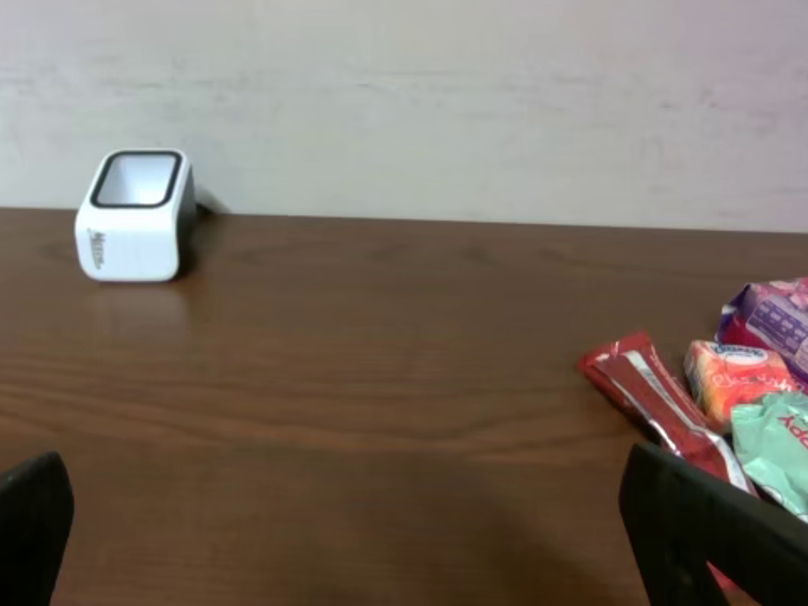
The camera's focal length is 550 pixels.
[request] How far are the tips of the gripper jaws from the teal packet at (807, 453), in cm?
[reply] Approx. 28.9 centimeters
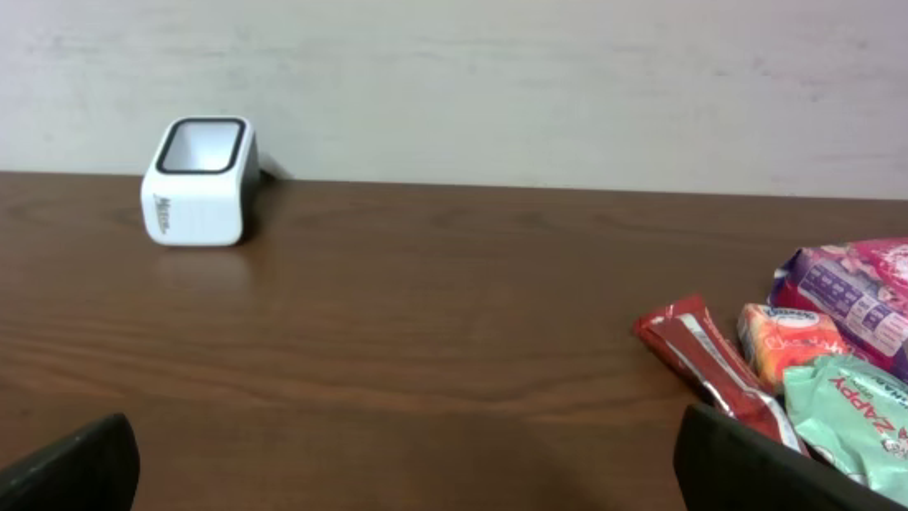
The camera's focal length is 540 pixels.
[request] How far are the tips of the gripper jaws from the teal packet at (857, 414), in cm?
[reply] Approx. 28.9 centimeters
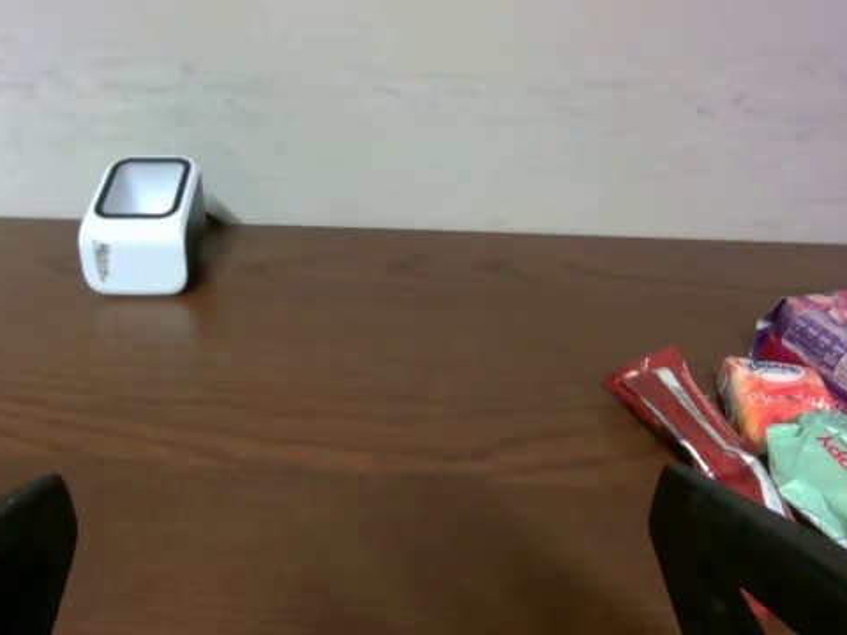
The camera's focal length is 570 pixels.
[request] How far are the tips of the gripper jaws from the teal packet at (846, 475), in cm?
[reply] Approx. 28.9 centimeters
